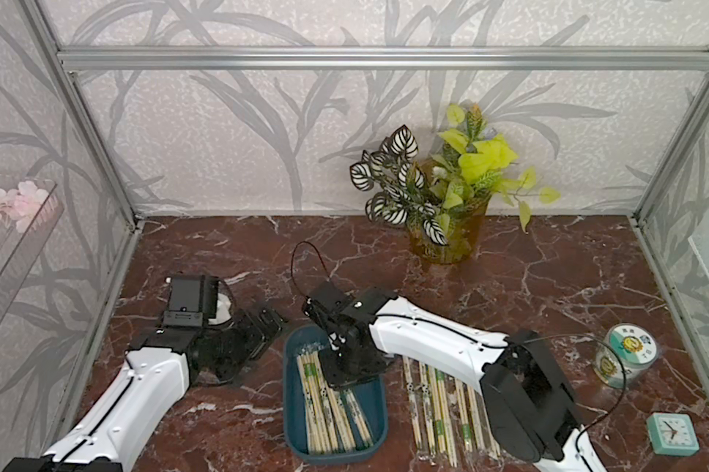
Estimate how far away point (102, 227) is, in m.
1.175
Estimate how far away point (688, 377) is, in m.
0.973
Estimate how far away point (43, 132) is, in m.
0.955
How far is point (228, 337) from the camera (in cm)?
75.6
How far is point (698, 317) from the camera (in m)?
1.094
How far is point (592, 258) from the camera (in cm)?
115.4
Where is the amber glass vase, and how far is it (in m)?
(460, 228), 1.184 m
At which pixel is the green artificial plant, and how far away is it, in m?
(467, 166), 0.979 m
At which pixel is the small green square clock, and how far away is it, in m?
(669, 435), 0.882 m
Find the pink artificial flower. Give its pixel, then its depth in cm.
(17, 208), 77.7 cm
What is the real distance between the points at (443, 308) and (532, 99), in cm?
44.4
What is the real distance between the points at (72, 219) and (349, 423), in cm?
66.8
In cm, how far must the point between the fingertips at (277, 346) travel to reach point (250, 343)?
10.1
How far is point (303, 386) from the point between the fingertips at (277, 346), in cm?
11.2
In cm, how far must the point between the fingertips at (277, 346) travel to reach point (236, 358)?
11.8
